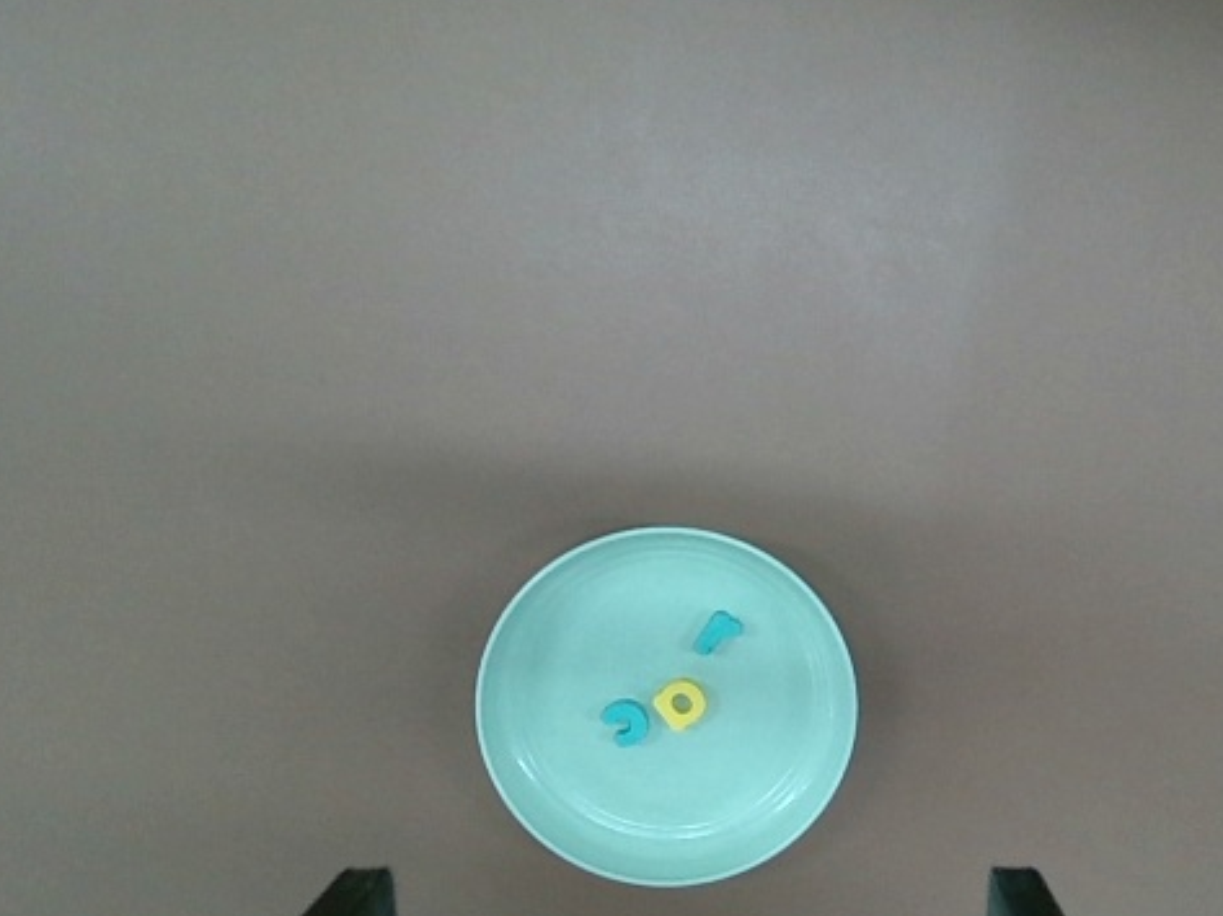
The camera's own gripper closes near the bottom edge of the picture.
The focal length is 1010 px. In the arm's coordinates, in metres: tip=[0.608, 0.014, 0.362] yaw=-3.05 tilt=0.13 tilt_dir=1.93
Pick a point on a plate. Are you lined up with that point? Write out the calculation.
Plate: pixel (694, 803)
Spot straight below the gripper: (714, 483)
Error right in the picture ≈ -0.016 m
Error up in the picture ≈ -0.176 m
Picture right, in the arm's axes = (cos(yaw), sin(yaw)) = (cos(-3.05), sin(-3.05)) = (-0.996, -0.091)
Picture up, in the arm's axes = (-sin(yaw), cos(yaw)) = (0.091, -0.996)
Move = error right × picture right + error up × picture up = -0.016 × (-0.996, -0.091) + (-0.176) × (0.091, -0.996) = (0.000, 0.177) m
New position = tip + move = (0.608, 0.014) + (0.000, 0.177) = (0.608, 0.191) m
Length of the move = √(0.000² + 0.177²) = 0.177 m
Lined up (within 0.02 m)? 0.177 ≥ 0.02, so no
